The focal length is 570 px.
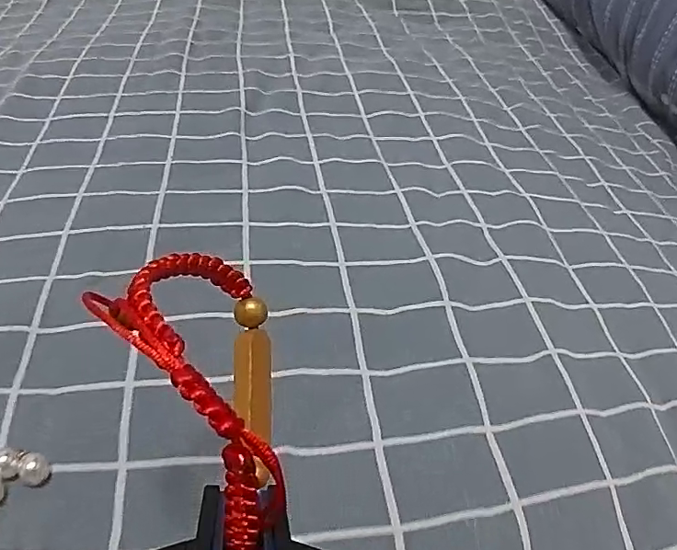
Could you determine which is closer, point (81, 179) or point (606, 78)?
point (81, 179)

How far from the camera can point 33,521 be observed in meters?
0.162

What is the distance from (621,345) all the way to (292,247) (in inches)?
7.35

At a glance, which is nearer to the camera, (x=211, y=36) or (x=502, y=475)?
(x=502, y=475)

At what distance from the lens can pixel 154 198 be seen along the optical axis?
0.319 metres

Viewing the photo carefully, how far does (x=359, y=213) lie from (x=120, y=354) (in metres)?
0.167

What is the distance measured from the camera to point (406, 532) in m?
0.183

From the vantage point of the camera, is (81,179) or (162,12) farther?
(162,12)

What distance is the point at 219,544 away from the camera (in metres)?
0.087

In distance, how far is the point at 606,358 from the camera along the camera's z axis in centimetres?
27.0

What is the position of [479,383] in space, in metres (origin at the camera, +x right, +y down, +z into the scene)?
(0.063, 0.046, 0.243)

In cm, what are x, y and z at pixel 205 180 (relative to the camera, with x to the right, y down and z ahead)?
(-8.0, -5.9, 34.0)

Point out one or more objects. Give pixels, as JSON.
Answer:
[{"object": "red braided cord bracelet", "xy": [184, 338]}]

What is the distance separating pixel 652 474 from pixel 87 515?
23.6 centimetres

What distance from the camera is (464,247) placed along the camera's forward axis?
1.064 ft

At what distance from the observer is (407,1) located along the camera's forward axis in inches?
26.98

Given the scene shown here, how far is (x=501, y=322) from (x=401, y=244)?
73 mm

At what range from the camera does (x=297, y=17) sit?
59.8 centimetres
